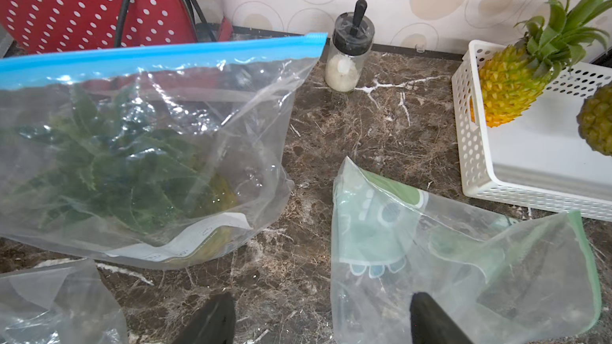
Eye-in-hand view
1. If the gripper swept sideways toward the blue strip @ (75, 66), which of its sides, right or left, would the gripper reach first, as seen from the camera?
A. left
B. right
B
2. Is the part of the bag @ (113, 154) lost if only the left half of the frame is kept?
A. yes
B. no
B
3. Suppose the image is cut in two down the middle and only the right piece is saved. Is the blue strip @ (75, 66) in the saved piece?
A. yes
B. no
B
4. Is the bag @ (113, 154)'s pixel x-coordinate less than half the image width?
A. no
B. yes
B
